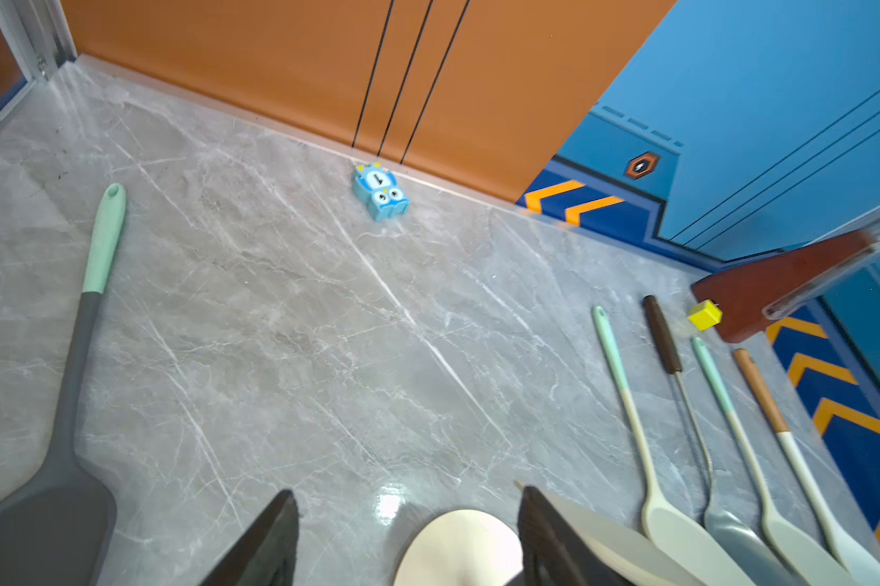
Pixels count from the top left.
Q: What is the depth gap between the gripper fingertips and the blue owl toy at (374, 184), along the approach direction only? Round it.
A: approximately 38 centimeters
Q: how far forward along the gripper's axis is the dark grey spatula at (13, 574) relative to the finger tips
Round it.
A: approximately 4 centimeters
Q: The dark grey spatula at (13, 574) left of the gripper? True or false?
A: true
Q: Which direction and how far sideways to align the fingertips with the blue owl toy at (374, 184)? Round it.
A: left: 4 centimeters
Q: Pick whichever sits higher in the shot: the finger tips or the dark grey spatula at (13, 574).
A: the finger tips
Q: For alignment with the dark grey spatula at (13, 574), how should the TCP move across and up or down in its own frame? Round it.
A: left: 21 centimeters and down: 12 centimeters
